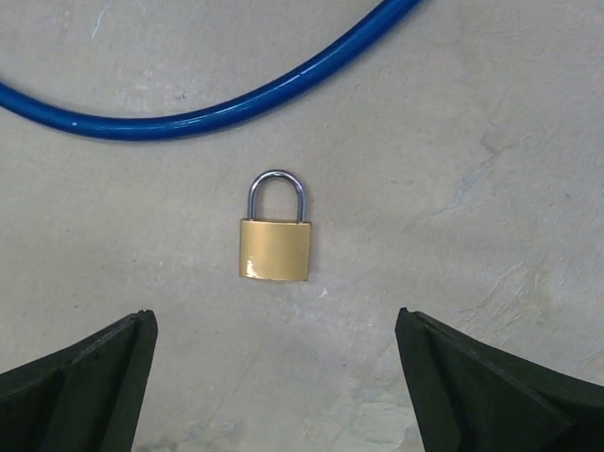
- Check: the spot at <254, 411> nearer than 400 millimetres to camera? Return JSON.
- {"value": true}
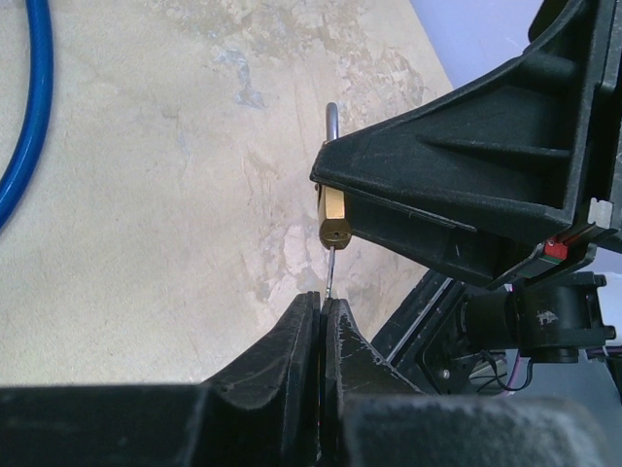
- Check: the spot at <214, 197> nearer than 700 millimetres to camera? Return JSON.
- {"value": true}
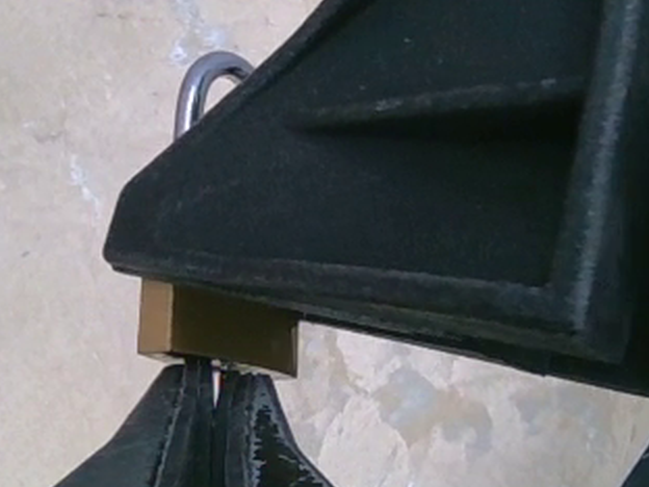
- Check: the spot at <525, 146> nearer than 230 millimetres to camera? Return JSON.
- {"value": true}
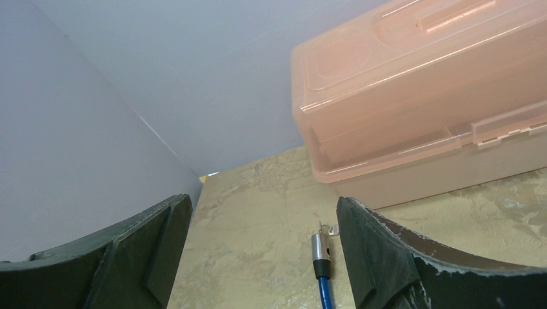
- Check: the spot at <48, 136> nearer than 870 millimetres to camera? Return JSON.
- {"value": true}
